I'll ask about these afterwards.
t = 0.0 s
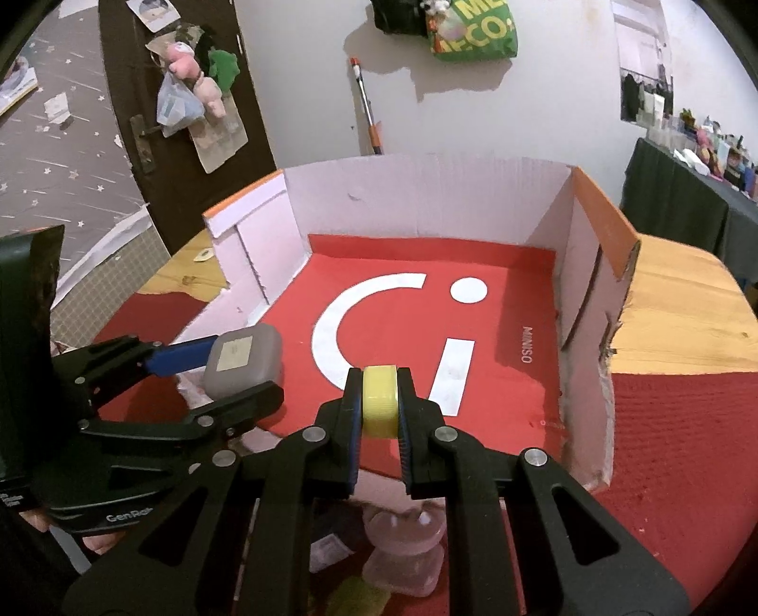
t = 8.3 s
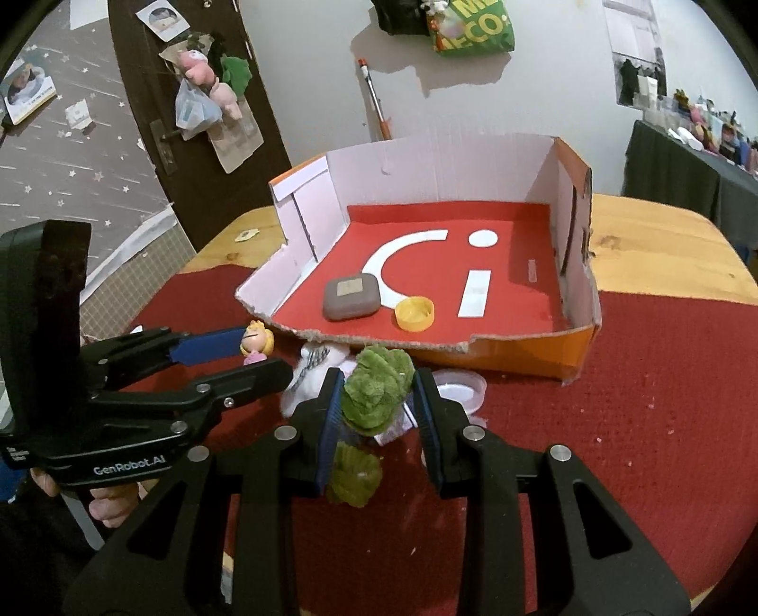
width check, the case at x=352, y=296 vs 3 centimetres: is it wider yes
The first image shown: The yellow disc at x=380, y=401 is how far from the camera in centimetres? 9.9
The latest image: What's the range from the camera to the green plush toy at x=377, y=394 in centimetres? 10.2
